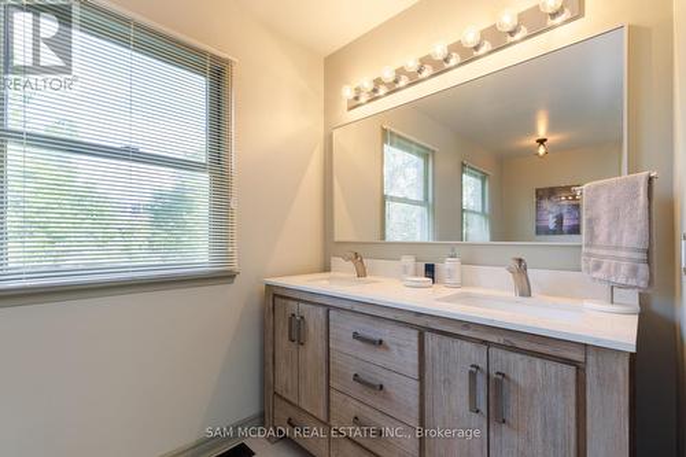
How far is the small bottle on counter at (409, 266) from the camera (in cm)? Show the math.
Opposite edges: (408, 255), (408, 277)
Real size ≈ 12.9 cm
Size in pixels = 277 - 255 = 22 px
Focal length ≈ 310 px
Distance = focal length · real size / size in pixels = 310 · 12.9 / 22 = 181.8 cm
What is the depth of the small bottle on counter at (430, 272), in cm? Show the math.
Opposite edges: (432, 262), (432, 283)
Real size ≈ 11.5 cm
Size in pixels = 283 - 262 = 21 px
Distance = focal length · real size / size in pixels = 310 · 11.5 / 21 = 169.8 cm
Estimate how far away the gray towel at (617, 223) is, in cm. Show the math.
Opposite edges: (617, 176), (614, 286)
Real size ≈ 37.2 cm
Size in pixels = √((617 - 614)² + (286 - 176)²) = 110 px
Distance = focal length · real size / size in pixels = 310 · 37.2 / 110 = 104.8 cm
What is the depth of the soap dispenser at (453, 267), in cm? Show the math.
Opposite edges: (452, 247), (453, 286)
Real size ≈ 20.0 cm
Size in pixels = √((453 - 452)² + (286 - 247)²) = 39 px
Distance = focal length · real size / size in pixels = 310 · 20.0 / 39 = 159.0 cm
